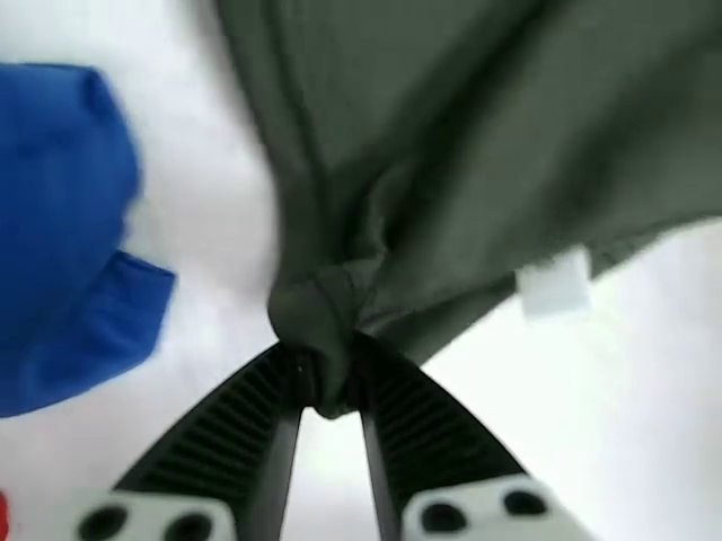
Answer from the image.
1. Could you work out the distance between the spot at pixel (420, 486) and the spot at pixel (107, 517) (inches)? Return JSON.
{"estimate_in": 1.8}
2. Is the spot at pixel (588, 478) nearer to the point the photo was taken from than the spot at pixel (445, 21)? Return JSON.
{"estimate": false}
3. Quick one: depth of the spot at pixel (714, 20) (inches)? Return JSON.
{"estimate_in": 4.6}
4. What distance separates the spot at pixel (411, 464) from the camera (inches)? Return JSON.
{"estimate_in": 3.4}
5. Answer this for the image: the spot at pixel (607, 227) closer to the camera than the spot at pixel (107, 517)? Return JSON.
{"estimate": false}
